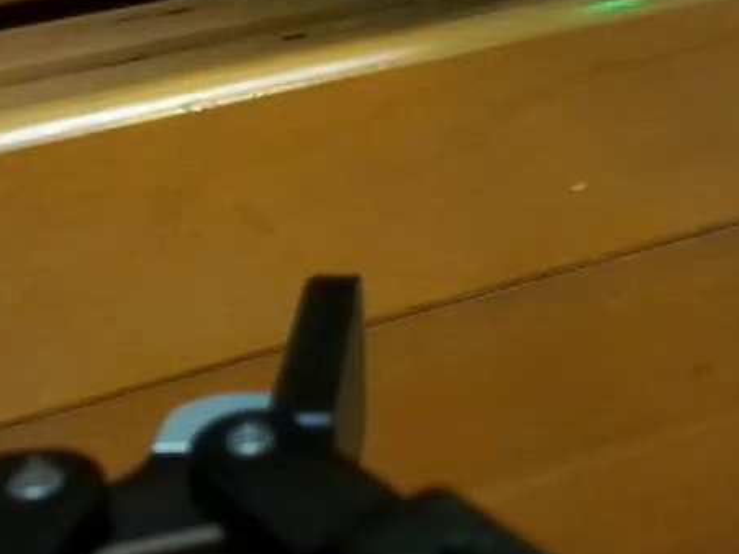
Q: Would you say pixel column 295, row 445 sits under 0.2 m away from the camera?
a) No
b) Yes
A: b) Yes
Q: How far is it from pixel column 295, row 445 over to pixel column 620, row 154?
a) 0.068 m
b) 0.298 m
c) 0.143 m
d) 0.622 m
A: b) 0.298 m
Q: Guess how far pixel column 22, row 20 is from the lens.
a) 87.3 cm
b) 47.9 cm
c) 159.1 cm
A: a) 87.3 cm
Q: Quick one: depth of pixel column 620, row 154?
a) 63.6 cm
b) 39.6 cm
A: b) 39.6 cm
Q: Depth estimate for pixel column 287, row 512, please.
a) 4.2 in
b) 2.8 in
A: a) 4.2 in
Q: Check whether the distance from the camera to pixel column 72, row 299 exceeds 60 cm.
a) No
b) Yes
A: a) No
